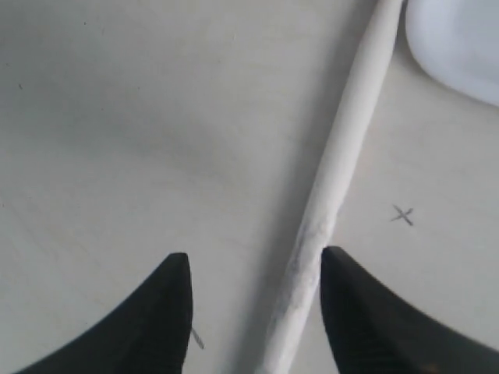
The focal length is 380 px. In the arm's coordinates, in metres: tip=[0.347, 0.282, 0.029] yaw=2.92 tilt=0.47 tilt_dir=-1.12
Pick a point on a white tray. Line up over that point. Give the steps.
White tray: at (453, 34)
Going straight down, the gripper lands at: (285, 248)
Error right in the image ≈ 0.066 m
Error up in the image ≈ 0.090 m
Image right, in the arm's axes = (cos(yaw), sin(yaw)) = (cos(2.92), sin(2.92)) = (-0.976, 0.220)
Image up, in the arm's axes = (-sin(yaw), cos(yaw)) = (-0.220, -0.976)
Move = error right × image right + error up × image up = 0.066 × (-0.976, 0.220) + 0.090 × (-0.220, -0.976) = (-0.084, -0.073) m
Target = tip + move = (0.347, 0.282) + (-0.084, -0.073) = (0.263, 0.209) m
Length of the move = √((-0.084)² + (-0.073)²) = 0.111 m
Lined up to begin with (within 0.02 m)? 0.111 ≥ 0.02, so no
